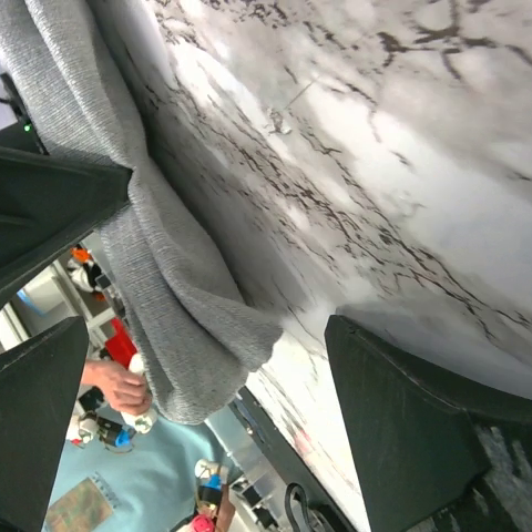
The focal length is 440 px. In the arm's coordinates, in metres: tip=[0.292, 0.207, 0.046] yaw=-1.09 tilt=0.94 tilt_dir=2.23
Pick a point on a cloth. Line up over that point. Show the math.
Cloth: at (200, 338)
Going straight down, the gripper lands at: (219, 316)
Offset right in the picture: about -0.002 m
Offset up in the picture: about -0.010 m
Picture right, in the arm's axes = (cos(yaw), sin(yaw)) = (cos(-1.09), sin(-1.09)) = (0.462, -0.887)
Picture up, in the arm's axes = (-sin(yaw), cos(yaw)) = (0.887, 0.462)
Move = offset right * picture right + offset up * picture up = -0.002 * (0.462, -0.887) + (-0.010) * (0.887, 0.462) = (-0.010, -0.003) m
Goal = tip + move = (0.292, 0.207) + (-0.010, -0.003) = (0.282, 0.204) m
Distance to move = sqrt((-0.010)^2 + (-0.003)^2) = 0.010 m
Lined up to begin with (within 0.02 m)? 0.010 < 0.02, so yes
